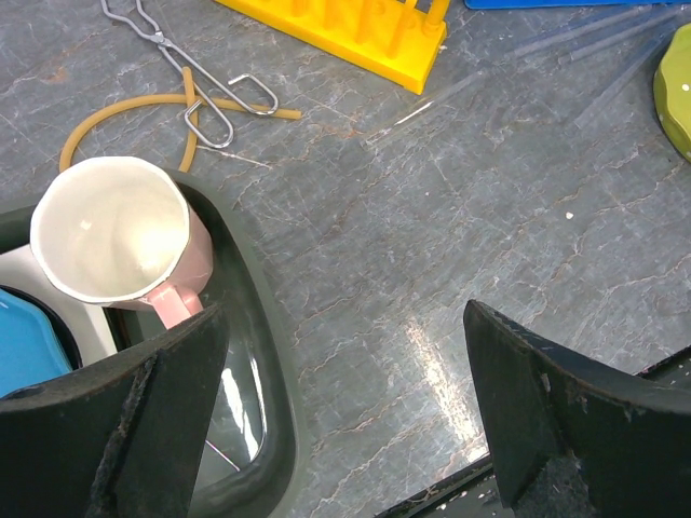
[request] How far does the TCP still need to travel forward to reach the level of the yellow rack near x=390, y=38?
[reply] Roughly 33.1 cm.
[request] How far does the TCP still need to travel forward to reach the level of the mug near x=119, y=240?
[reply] Roughly 9.9 cm.
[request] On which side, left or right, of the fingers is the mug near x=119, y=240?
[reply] For the mug near x=119, y=240, it's left.
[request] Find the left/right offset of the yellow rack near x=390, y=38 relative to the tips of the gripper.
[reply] I'd say 3.8 cm to the right.
